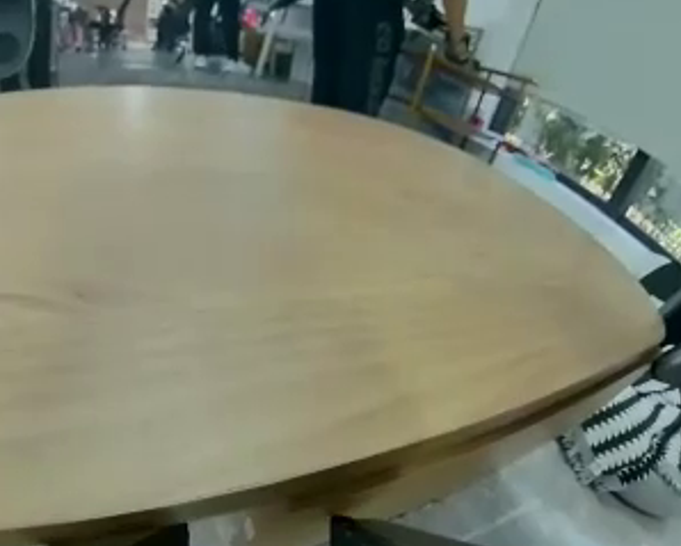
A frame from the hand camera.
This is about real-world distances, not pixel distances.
> distance pixel <231, 403> and pixel <515, 197>
Roughly is fine.
41 centimeters.
> distance pixel <419, 357> and pixel <300, 327>
Roughly is fine.
4 centimeters.
> distance pixel <526, 83> and pixel <37, 257>
Roughly is fine.
224 centimeters.
> Depth of pixel <526, 83> minus depth of pixel <419, 357>? Roughly is fine.
166 centimeters.
> Please tell me the depth of pixel <231, 403> as seen from the camera. Roughly is fine.
7 centimeters.
> Am I right that pixel <515, 197> is closer to the camera than pixel <373, 74>, or not?
Yes.
